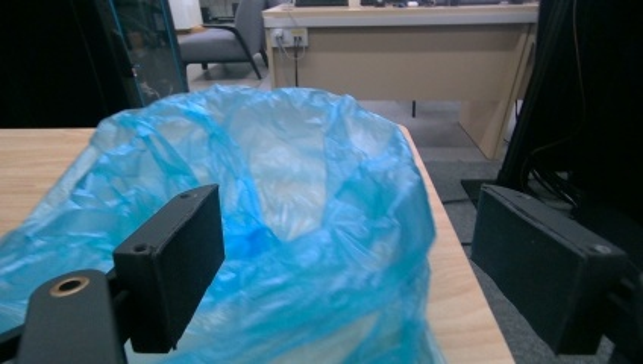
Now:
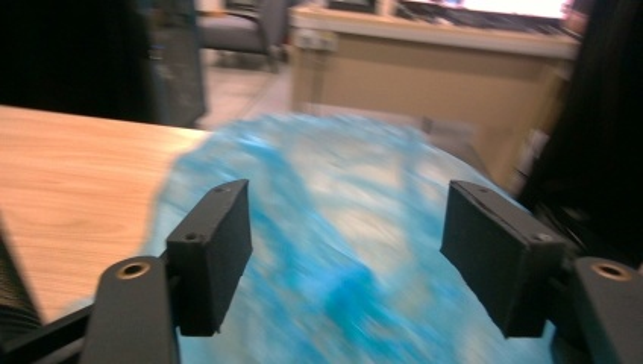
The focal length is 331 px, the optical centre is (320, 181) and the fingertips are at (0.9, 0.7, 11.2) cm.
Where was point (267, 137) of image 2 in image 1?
[207, 104]
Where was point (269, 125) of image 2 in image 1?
[211, 94]
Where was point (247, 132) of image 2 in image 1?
[187, 99]
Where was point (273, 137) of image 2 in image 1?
[214, 105]
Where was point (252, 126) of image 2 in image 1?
[194, 96]
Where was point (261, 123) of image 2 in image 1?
[203, 93]
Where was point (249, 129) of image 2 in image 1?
[189, 97]
